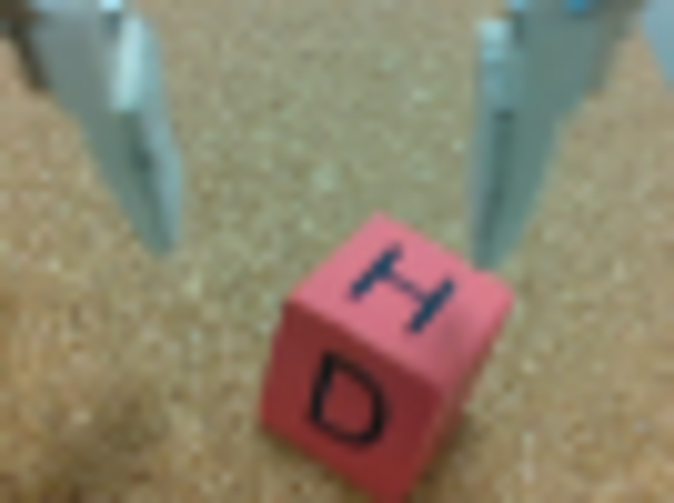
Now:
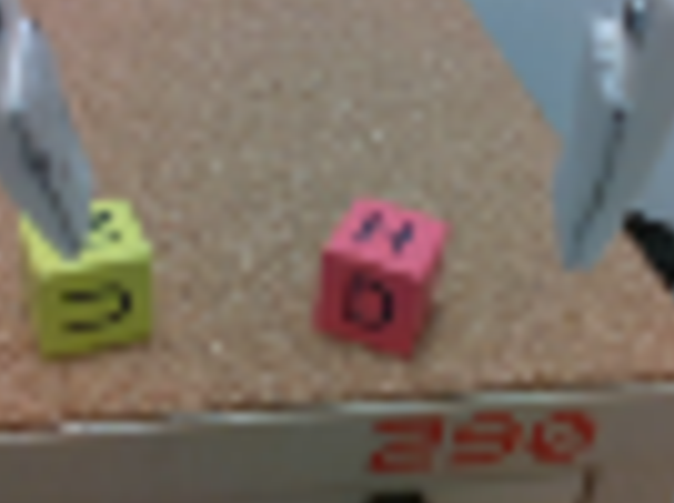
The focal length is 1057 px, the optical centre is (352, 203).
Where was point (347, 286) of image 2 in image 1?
[316, 366]
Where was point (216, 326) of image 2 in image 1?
[95, 382]
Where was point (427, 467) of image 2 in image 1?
out of view
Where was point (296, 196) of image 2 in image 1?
[308, 205]
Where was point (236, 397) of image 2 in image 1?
out of view
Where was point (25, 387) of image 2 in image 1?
out of view
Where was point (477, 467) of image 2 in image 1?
out of view
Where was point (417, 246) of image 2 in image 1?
[450, 323]
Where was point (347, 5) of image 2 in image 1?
out of view
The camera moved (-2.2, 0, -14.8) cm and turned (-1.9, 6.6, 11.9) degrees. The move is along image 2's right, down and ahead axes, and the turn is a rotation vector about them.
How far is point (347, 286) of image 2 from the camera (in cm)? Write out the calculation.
Same point in image 1: (316, 366)
Lens distortion: small
Without the rotation = (316, 366) rotated by (1.9, -6.6, -11.9) degrees = (226, 348)
Parallax in x = 226 − 347 = -121 px
Pixels from centre = 226 − 352 = -126 px
Depth = (focal length × move right − pixels from centre × move ahead) / parallax = (1057 × (-2.2) − (-126) × (-14.8)) / (-121) = (-2325.4 − 1864.8) / (-121) = -4190.2 / (-121) = 34.6 cm
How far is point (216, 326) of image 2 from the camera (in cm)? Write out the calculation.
Same point in image 1: (95, 382)
Lens distortion: small
Without the rotation = (95, 382) rotated by (1.9, -6.6, -11.9) degrees = (5, 415)
Parallax in x = 5 − 216 = -211 px
Pixels from centre = 5 − 352 = -347 px
Depth = (focal length × move right − pixels from centre × move ahead) / parallax = (1057 × (-2.2) − (-347) × (-14.8)) / (-211) = (-2325.4 − 5135.6) / (-211) = -7461 / (-211) = 35.4 cm
